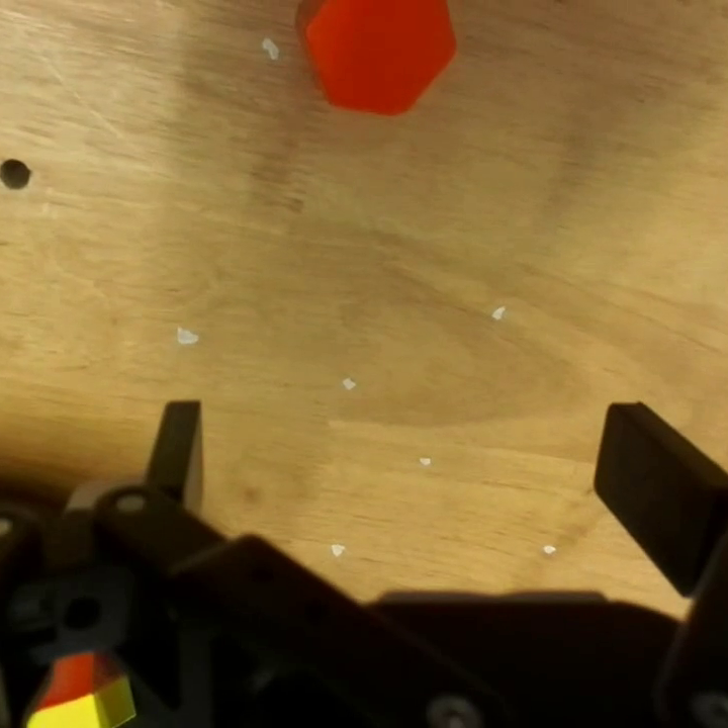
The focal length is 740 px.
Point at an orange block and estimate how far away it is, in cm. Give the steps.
Position in the image: (377, 41)
Endpoints: (309, 57), (452, 57)
Apparent size = 452 − 309 = 143 px
Actual size ≈ 3.7 cm
Distance = focal length × actual size ÷ apparent size = 740 × 3.7 ÷ 143 = 19.1 cm
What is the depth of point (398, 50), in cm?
18.9
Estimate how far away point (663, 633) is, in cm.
8.8
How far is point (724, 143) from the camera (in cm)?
23.7
